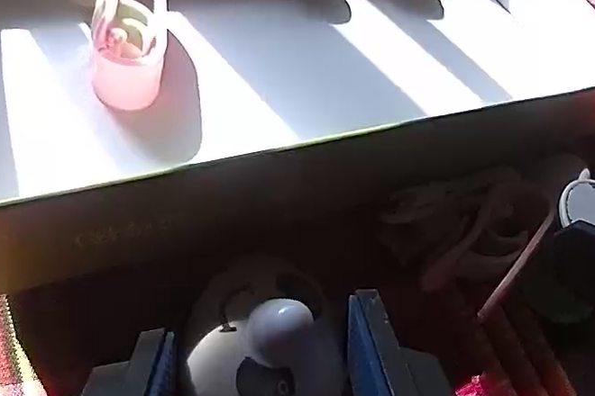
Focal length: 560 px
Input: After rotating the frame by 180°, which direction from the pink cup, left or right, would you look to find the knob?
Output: left
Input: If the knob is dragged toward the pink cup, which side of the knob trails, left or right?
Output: right
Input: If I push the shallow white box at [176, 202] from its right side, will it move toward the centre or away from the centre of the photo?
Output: away from the centre
